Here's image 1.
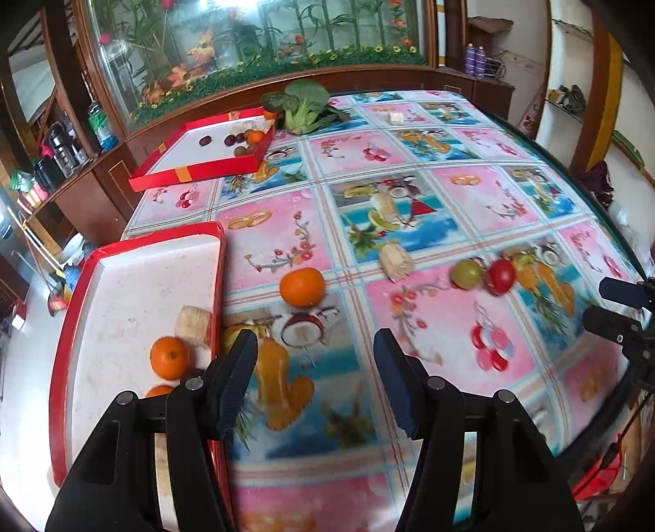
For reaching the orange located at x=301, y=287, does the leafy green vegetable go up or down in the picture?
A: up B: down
B
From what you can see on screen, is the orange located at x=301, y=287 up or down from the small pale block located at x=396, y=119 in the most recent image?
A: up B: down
B
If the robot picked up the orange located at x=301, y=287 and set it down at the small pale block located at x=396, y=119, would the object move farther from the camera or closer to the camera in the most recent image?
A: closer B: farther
B
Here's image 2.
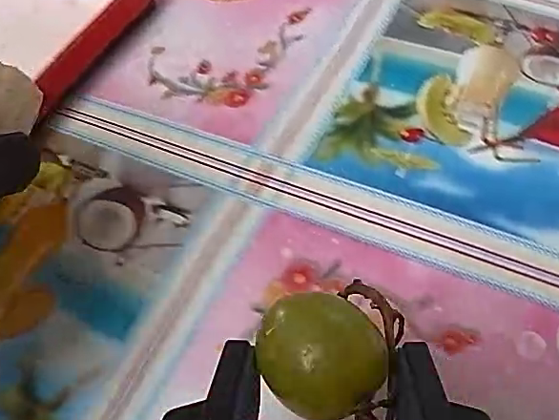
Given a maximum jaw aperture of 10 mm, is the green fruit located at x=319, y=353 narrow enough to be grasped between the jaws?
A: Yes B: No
B
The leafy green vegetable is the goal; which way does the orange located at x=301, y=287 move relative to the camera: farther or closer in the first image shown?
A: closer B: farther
B
